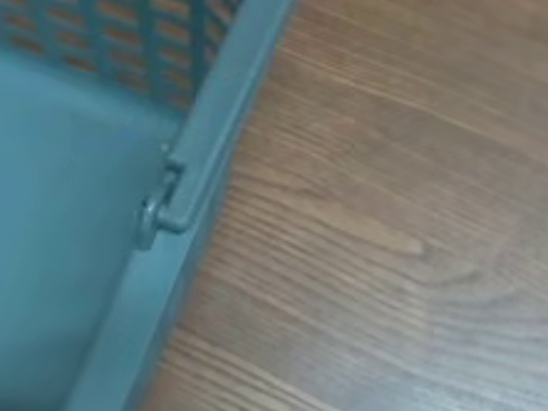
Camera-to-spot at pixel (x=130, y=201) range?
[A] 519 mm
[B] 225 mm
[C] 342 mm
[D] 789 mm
A
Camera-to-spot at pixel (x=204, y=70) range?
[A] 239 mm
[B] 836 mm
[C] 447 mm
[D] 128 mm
C
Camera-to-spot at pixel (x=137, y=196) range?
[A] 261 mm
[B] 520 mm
B
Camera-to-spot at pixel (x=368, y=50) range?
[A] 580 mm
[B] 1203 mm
A
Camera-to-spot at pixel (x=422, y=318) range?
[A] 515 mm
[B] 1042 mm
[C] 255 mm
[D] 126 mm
A
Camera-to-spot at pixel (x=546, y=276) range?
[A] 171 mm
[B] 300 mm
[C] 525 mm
C
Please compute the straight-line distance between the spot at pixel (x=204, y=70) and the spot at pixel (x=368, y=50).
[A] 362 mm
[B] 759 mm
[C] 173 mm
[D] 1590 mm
C
